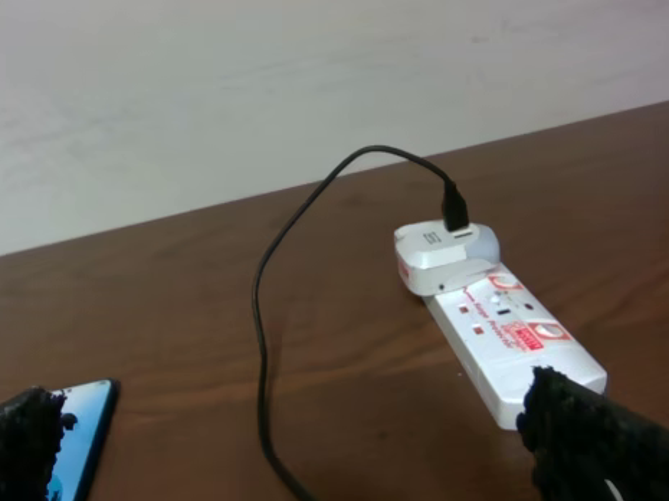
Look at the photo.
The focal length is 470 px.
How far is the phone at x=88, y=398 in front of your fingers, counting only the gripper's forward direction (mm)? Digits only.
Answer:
202
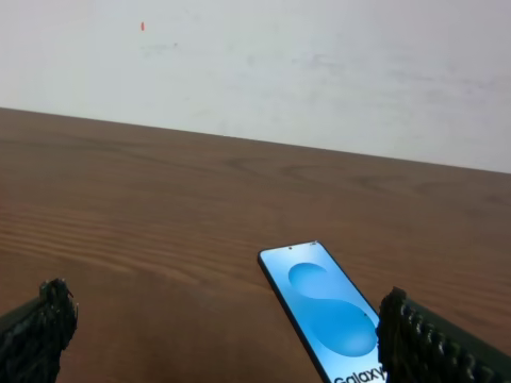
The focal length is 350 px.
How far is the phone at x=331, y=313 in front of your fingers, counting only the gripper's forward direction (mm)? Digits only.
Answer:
151
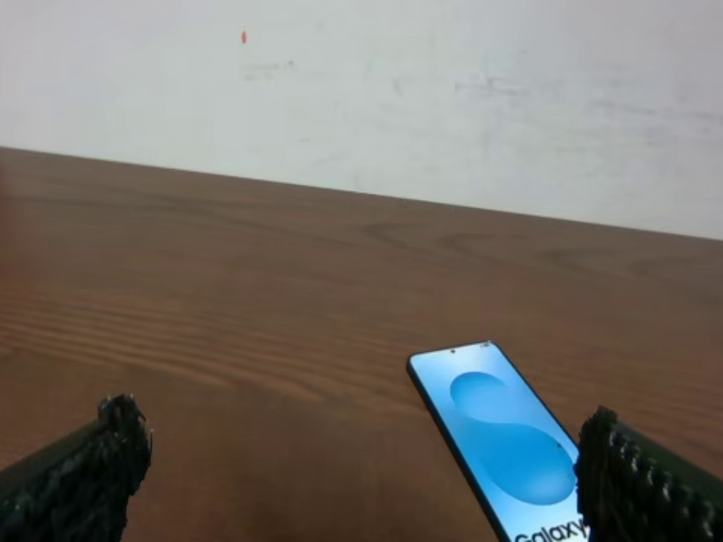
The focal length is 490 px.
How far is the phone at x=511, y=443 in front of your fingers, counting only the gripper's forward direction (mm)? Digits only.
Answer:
150
